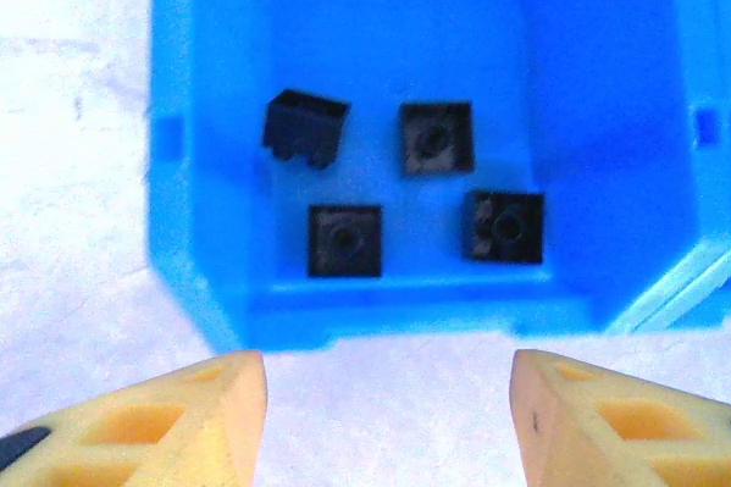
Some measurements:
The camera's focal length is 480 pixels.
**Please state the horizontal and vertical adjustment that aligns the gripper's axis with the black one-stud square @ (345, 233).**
1.7 cm to the left, 3.2 cm down

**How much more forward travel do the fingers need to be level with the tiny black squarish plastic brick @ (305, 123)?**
12.2 cm

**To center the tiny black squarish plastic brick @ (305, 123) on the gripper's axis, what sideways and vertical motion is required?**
3.2 cm to the left, 1.2 cm up

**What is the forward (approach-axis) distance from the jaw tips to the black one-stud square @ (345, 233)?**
10.9 cm

